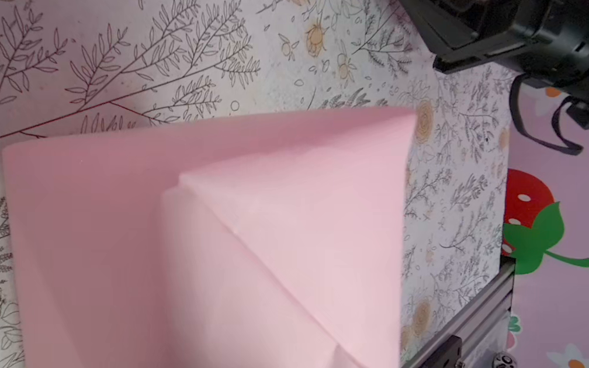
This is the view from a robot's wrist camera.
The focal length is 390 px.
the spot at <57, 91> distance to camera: 15.8 cm
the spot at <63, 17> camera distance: 15.7 cm
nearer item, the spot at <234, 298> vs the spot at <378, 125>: The spot at <234, 298>
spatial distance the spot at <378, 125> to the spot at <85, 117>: 13.2 cm
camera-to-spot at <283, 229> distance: 8.3 cm
